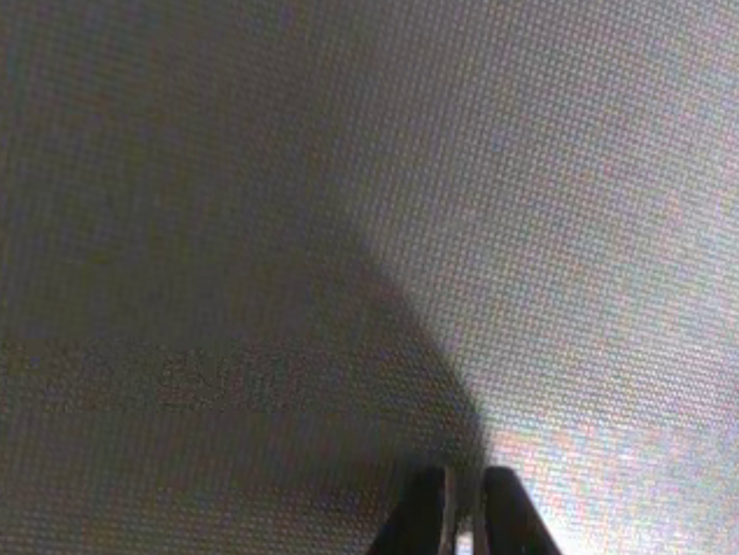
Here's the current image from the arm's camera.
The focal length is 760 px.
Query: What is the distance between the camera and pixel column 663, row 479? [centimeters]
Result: 10.4cm.
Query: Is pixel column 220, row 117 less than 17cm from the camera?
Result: Yes.
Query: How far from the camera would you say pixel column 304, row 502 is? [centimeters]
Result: 9.0cm.
